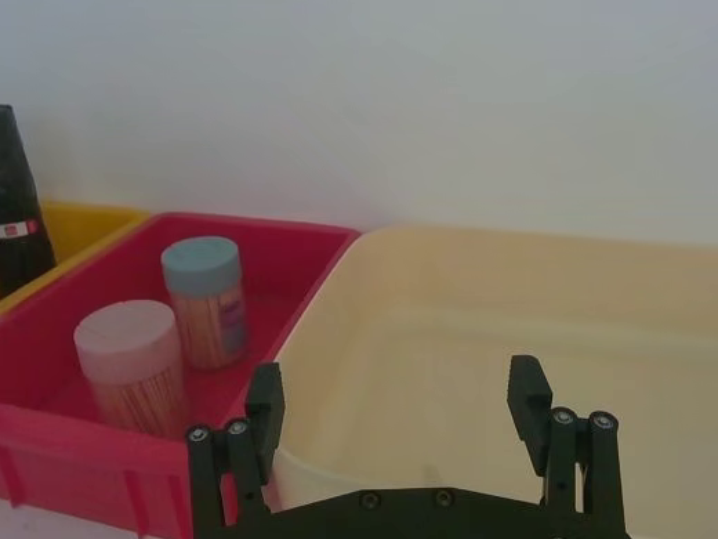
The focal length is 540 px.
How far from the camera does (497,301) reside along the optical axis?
1.351ft

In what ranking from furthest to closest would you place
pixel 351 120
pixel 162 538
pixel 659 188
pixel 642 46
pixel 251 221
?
1. pixel 251 221
2. pixel 351 120
3. pixel 659 188
4. pixel 642 46
5. pixel 162 538

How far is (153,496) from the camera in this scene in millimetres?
248

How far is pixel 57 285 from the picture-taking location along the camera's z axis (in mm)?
355

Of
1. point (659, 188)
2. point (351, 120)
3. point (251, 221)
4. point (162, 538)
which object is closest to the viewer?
point (162, 538)

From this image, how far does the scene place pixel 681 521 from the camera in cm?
26.3

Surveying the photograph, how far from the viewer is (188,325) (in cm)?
35.9

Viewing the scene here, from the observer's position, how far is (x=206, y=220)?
17.49 inches

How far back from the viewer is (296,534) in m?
0.11

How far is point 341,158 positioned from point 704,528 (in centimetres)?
31.3

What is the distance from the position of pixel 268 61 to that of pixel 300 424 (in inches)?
9.98

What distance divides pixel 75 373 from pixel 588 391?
34.2cm

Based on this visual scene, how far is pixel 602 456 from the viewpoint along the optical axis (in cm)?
13.4

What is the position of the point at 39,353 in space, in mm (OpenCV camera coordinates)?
(-199, 52, 342)

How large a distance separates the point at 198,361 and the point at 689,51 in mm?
360

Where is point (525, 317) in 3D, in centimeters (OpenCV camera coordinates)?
(12.6, 3.6, 40.9)

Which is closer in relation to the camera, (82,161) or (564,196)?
(564,196)

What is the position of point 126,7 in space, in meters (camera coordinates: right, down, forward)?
(-0.174, -0.196, 0.403)

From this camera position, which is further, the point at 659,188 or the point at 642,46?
the point at 659,188

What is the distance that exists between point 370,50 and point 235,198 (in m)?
0.17

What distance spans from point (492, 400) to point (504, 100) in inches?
7.65

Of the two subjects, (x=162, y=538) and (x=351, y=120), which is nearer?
(x=162, y=538)

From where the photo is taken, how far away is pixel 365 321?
407mm
